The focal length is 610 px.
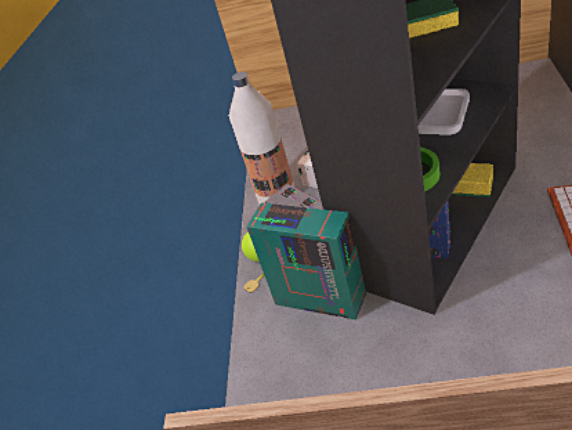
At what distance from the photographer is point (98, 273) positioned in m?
2.686

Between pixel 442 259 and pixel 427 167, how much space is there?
197 mm

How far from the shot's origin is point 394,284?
1046mm

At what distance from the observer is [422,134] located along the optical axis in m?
1.083

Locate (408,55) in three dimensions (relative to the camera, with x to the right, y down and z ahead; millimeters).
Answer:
(144, -187, 719)

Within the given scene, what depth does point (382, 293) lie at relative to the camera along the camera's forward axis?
1088mm

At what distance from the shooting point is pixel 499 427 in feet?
2.518

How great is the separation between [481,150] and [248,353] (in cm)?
63.8

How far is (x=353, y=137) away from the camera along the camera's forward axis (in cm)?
86.2

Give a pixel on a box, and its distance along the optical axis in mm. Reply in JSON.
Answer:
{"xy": [308, 259], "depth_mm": 1000}

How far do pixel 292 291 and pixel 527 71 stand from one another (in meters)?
0.873

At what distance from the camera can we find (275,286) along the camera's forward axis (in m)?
1.095

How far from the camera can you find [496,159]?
1.266m

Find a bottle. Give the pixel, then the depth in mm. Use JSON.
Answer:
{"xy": [259, 138], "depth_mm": 1208}

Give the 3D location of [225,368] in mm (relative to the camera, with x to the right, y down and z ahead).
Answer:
(-211, 542, 2163)

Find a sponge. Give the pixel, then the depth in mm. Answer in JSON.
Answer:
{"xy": [431, 15], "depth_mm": 928}

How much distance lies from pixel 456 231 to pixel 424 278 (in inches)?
8.30
